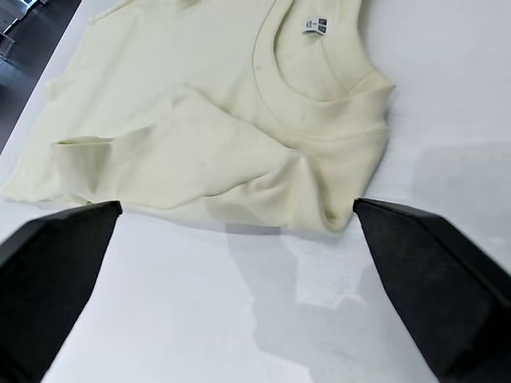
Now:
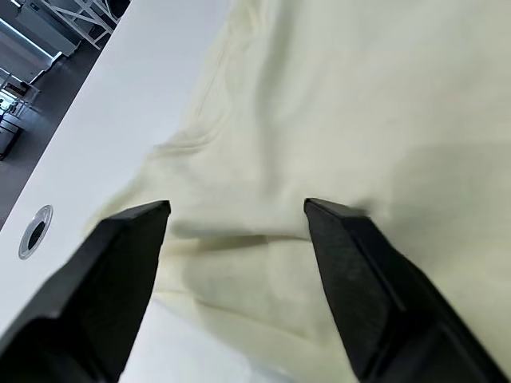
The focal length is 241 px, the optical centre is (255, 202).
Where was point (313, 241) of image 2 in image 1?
on the gripper
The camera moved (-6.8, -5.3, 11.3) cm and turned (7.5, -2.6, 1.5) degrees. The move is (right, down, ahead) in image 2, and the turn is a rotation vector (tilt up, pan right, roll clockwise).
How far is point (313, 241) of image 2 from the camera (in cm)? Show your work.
In image 1: it moves with the camera, so can't triangulate
Depth ≈ 8.6 cm
